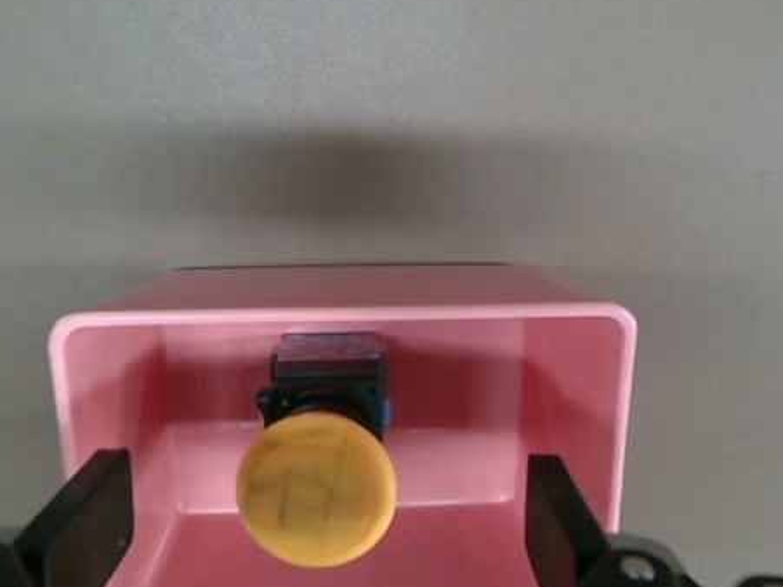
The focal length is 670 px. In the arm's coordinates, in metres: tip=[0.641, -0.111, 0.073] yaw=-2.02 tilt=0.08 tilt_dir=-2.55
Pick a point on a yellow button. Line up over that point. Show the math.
Yellow button: pixel (315, 480)
Spot straight below the gripper: (335, 471)
Gap right in the picture ≈ -0.005 m
Gap up in the picture ≈ 0.003 m
Picture right, in the arm's axes = (cos(yaw), sin(yaw)) = (cos(-2.02), sin(-2.02)) = (-0.434, -0.901)
Picture up, in the arm's axes = (-sin(yaw), cos(yaw)) = (0.901, -0.434)
Move = gap right × picture right + gap up × picture up = -0.005 × (-0.434, -0.901) + 0.003 × (0.901, -0.434) = (0.005, 0.003) m
New position = tip + move = (0.641, -0.111) + (0.005, 0.003) = (0.646, -0.108) m
Length of the move = √(0.005² + 0.003²) = 0.006 m
Lined up before moving (within 0.02 m)? 0.006 < 0.02, so yes
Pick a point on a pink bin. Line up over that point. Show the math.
Pink bin: pixel (511, 367)
Spot straight below the gripper: (335, 471)
Gap right in the picture ≈ 0.064 m
Gap up in the picture ≈ -0.005 m (as if seen from straight overhead; perspective puts the point's pixel above the landing spot)
Picture right, in the arm's axes = (cos(yaw), sin(yaw)) = (cos(-2.02), sin(-2.02)) = (-0.434, -0.901)
Picture up, in the arm's axes = (-sin(yaw), cos(yaw)) = (0.901, -0.434)
Move = gap right × picture right + gap up × picture up = 0.064 × (-0.434, -0.901) + (-0.005) × (0.901, -0.434) = (-0.032, -0.055) m
New position = tip + move = (0.641, -0.111) + (-0.032, -0.055) = (0.609, -0.166) m
Length of the move = √((-0.032)² + (-0.055)²) = 0.064 m
Lined up before moving (within 0.02 m)? 0.064 ≥ 0.02, so no
